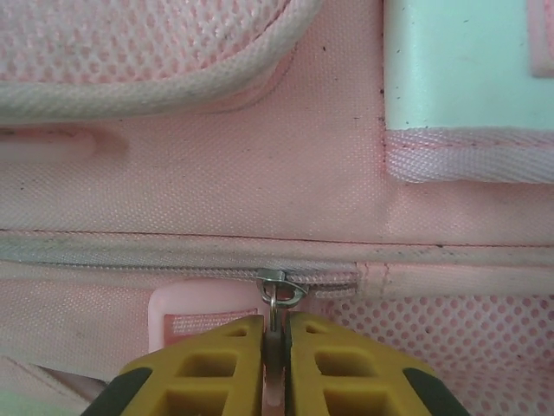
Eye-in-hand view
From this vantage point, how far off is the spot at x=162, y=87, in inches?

2.8 in

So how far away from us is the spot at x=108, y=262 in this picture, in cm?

9.4 cm

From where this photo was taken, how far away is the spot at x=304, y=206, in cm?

9.2 cm

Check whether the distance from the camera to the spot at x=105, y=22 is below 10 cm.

Yes

